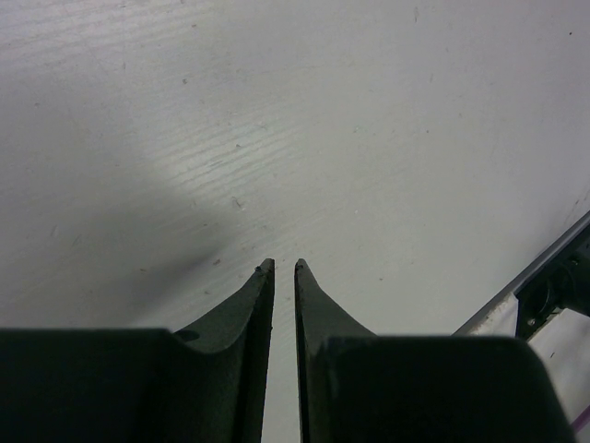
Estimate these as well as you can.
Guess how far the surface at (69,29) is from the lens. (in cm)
~11.4 centimetres.
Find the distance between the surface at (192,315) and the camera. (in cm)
~17.0 centimetres.
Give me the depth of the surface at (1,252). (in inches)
~4.8 inches.
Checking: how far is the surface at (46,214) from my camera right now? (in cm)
~12.6 centimetres.
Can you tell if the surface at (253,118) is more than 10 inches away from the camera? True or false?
False.
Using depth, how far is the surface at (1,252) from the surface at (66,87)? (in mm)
~60 millimetres.
